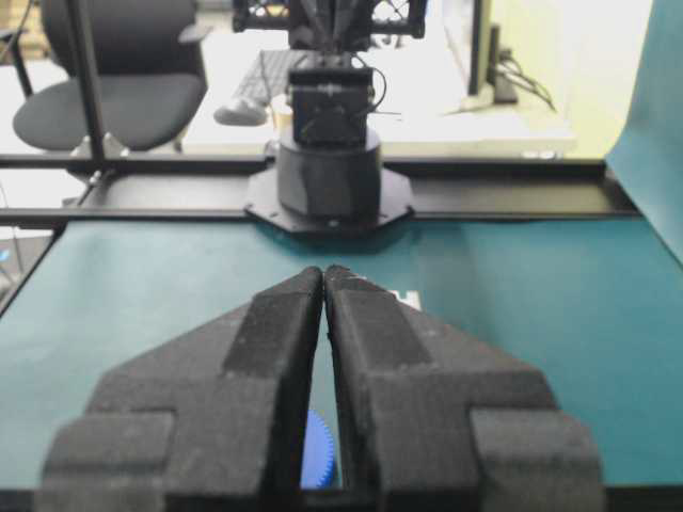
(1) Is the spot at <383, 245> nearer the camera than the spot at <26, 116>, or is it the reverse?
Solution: The spot at <383, 245>
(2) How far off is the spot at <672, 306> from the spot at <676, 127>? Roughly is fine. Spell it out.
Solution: Twenty centimetres
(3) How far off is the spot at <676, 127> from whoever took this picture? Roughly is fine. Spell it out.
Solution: Seventy-four centimetres
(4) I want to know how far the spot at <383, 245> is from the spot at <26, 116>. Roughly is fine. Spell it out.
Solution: One hundred forty-three centimetres
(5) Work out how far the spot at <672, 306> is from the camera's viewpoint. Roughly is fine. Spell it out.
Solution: Sixty-nine centimetres
